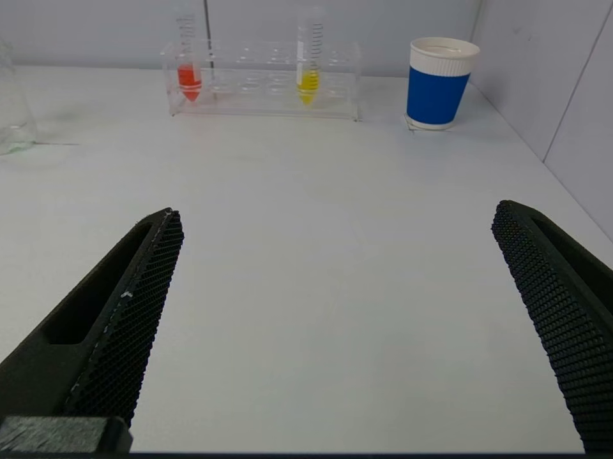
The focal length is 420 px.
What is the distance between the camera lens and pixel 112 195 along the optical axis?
37.9 centimetres

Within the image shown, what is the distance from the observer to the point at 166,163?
1.403 ft

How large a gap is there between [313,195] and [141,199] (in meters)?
0.16

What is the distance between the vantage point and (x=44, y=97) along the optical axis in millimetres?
558

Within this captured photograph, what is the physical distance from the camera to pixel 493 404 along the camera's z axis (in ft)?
0.75

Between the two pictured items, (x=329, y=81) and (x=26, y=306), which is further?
(x=329, y=81)

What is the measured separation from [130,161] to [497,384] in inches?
15.08

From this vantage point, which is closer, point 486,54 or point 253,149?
point 253,149

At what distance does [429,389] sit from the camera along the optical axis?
235 mm

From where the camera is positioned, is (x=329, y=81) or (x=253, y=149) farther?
(x=329, y=81)

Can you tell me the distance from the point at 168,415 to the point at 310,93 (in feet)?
1.34

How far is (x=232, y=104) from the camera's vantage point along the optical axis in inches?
21.11

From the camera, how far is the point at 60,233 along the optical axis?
33.5cm

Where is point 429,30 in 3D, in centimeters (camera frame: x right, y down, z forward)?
(18.9, -30.5, 63.9)

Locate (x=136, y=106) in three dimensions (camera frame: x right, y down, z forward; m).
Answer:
(-0.222, -0.160, 0.542)

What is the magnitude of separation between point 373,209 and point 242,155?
0.16 m

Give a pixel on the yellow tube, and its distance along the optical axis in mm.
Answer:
(308,83), 507 mm

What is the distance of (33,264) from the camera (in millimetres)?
305
